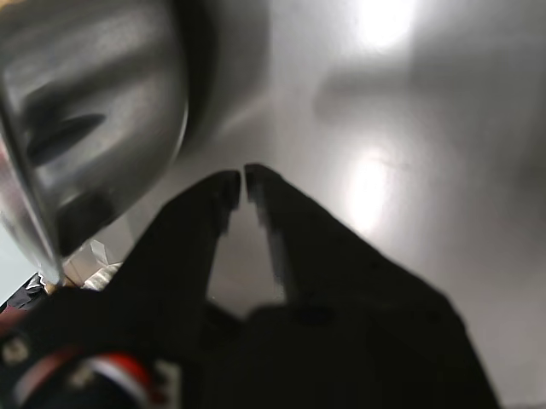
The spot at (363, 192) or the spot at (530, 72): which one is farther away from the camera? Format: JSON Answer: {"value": "spot at (363, 192)"}
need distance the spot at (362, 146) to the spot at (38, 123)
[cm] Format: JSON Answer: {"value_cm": 12.1}
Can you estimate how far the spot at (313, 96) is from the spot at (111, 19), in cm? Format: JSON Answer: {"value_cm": 8.6}
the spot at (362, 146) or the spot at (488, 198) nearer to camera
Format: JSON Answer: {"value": "spot at (488, 198)"}
